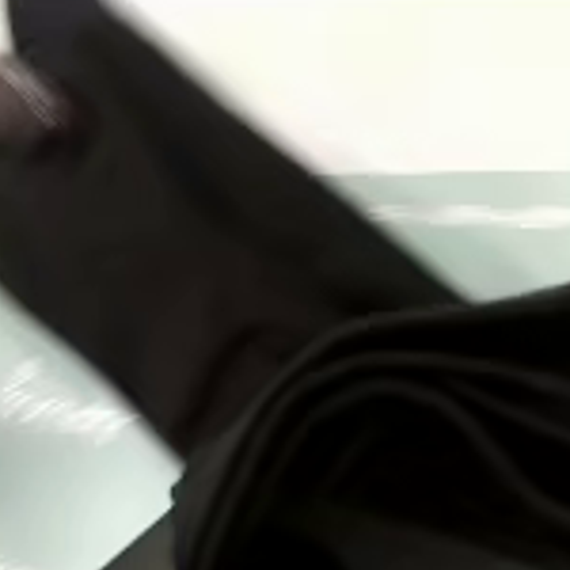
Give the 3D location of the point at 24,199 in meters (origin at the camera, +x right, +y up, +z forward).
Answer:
(-0.154, 0.051, 0.509)

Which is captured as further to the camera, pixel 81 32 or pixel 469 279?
pixel 81 32

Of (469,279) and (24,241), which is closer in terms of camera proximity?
(469,279)

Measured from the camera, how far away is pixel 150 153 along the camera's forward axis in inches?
18.59

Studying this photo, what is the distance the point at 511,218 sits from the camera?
384 mm

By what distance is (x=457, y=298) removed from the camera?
39.0 cm

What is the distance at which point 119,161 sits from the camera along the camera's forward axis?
479mm

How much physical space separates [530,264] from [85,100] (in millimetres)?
261

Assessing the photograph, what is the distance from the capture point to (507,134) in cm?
38.7

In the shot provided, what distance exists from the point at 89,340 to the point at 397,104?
204 mm

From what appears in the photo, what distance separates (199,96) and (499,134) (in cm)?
15.9

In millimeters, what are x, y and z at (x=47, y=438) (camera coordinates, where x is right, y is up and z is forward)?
(-142, -92, 505)

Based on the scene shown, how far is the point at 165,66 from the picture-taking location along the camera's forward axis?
476 millimetres

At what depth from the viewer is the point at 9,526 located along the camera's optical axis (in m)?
0.518

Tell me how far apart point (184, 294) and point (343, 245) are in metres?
0.088

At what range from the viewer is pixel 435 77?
403mm

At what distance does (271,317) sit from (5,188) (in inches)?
7.87

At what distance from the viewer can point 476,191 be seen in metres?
0.391

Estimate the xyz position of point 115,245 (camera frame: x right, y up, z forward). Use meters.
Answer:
(-0.092, 0.022, 0.471)
